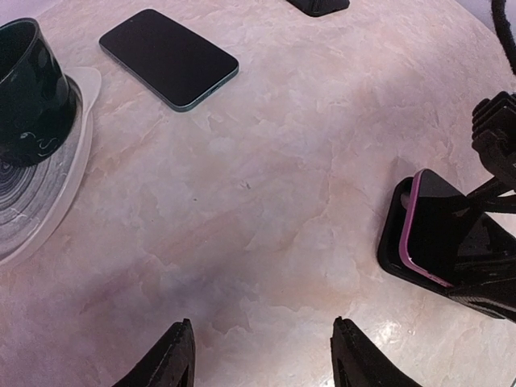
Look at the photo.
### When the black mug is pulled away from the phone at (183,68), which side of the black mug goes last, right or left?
right

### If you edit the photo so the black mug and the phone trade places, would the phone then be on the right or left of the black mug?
left

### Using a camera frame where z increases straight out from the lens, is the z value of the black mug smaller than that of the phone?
yes

